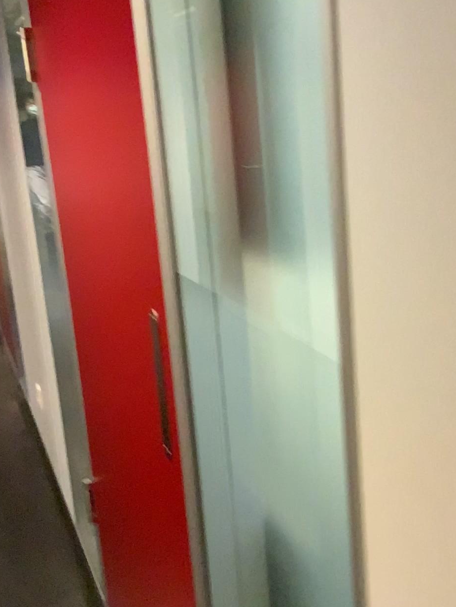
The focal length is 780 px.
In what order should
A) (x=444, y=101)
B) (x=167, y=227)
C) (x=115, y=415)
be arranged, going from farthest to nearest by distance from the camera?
(x=115, y=415), (x=167, y=227), (x=444, y=101)

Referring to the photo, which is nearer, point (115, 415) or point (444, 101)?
point (444, 101)

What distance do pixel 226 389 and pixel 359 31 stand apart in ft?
2.00

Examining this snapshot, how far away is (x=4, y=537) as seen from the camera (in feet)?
9.40

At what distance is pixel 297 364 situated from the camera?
98 cm

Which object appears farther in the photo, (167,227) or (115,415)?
(115,415)

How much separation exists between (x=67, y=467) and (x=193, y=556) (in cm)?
155

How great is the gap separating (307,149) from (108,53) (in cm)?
43

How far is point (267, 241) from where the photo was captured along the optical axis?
3.21 feet

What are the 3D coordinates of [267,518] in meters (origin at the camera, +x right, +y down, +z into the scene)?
(0.05, 0.29, 1.07)

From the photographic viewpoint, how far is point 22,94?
94.9 inches

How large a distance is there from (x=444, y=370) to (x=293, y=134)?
485mm

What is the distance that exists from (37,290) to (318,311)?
2125 mm

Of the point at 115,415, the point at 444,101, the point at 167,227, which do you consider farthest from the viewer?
the point at 115,415

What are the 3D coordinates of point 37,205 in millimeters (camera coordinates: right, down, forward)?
(-639, -333, 2681)

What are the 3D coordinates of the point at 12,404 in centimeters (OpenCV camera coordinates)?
(-111, 52, 416)

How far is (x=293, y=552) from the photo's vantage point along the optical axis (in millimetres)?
1069

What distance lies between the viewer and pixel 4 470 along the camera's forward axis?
3414 millimetres

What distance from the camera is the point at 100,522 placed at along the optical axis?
6.09ft

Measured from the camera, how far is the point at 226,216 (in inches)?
38.8

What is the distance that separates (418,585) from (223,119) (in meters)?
0.61

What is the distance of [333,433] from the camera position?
37.0 inches
